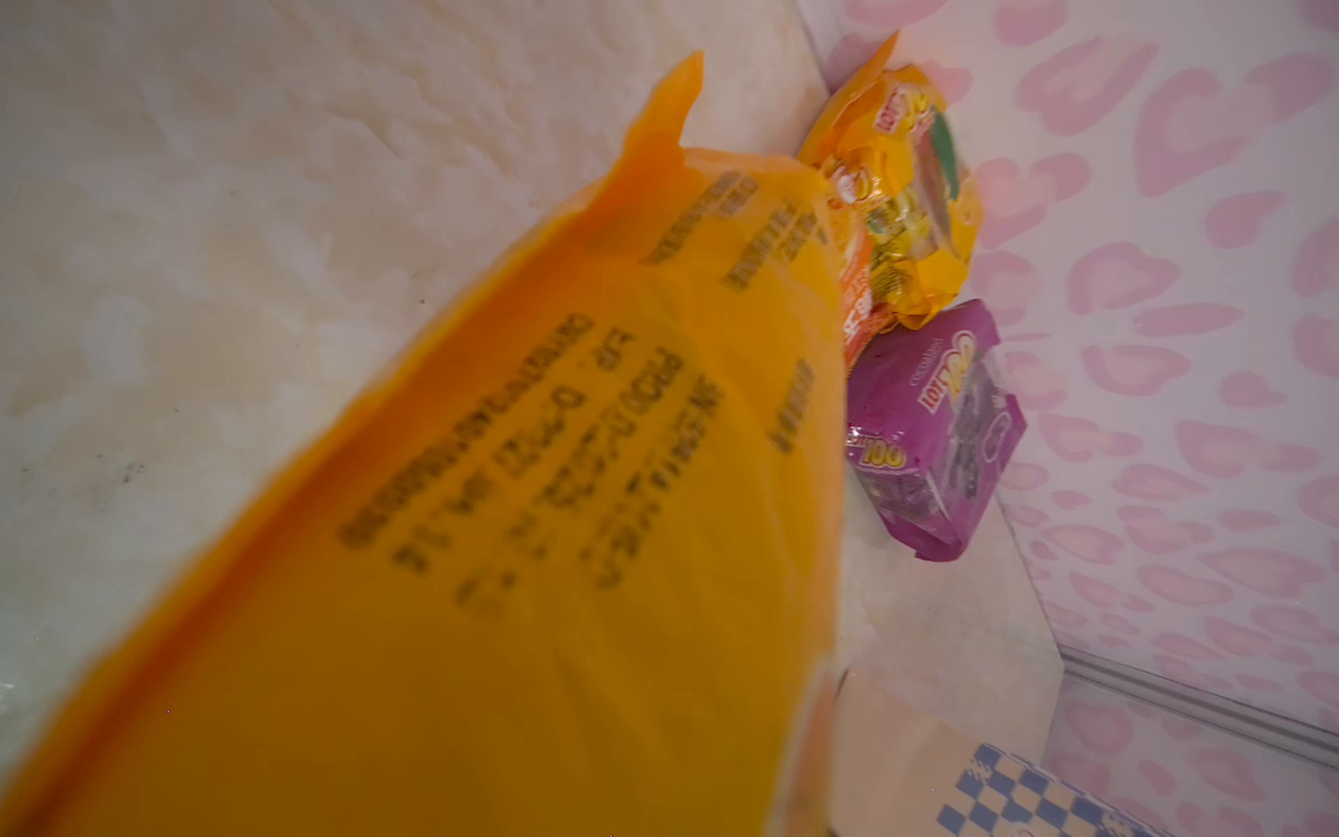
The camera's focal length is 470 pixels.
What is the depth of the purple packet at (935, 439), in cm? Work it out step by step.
True span ≈ 16.2 cm
Edge pixels: (902, 328), (967, 542)
Span in the image = sqrt((967 - 902)^2 + (542 - 328)^2) = 224 px
Depth = focal length * true span / span in the image = 470 * 16.2 / 224 = 34.0 cm
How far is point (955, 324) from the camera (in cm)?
33.6
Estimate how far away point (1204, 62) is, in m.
0.263
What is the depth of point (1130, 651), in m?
0.652
